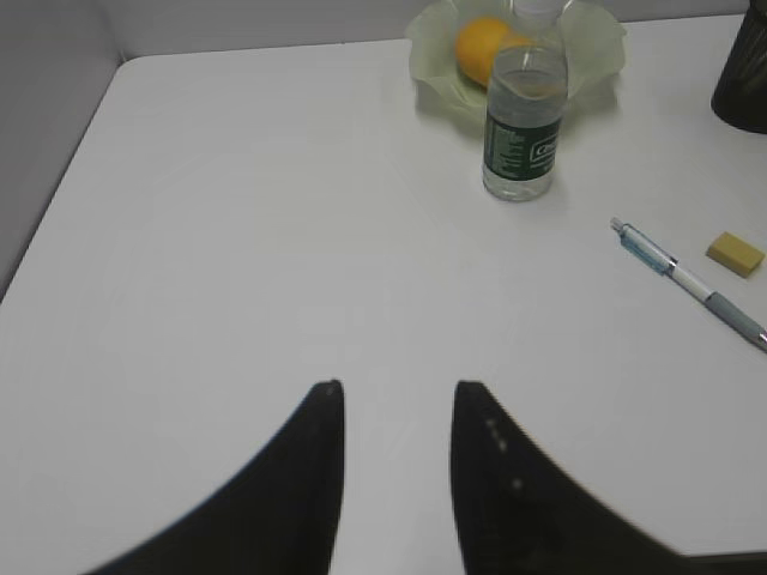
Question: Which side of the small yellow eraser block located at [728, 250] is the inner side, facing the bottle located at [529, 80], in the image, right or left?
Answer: Left.

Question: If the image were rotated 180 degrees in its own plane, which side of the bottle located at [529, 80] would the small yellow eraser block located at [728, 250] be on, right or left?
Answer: Left.

